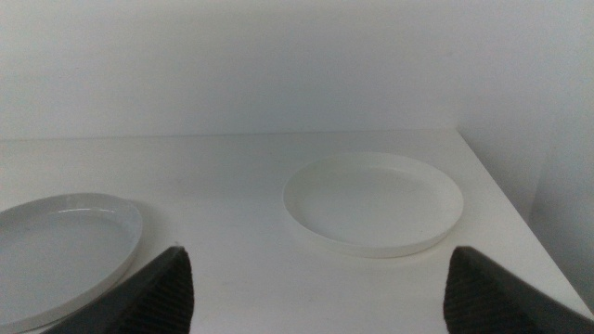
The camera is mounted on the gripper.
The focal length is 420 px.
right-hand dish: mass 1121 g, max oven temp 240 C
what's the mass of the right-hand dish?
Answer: The right-hand dish has a mass of 1121 g.
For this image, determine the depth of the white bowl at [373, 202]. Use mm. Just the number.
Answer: 462
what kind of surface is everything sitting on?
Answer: A plain, smooth white tabletop with pale walls or panels around it.
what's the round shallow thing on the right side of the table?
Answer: It looks like a white plate or shallow dish with a raised rim.
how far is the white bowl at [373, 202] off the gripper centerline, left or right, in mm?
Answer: right 76
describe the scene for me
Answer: Two shallow, light-coloured round dishes sit on a white surface, one at the left edge and partly cut off, the other right of centre. Both look empty. Two dark, blurry gripper fingers poke in from the bottom of the frame.
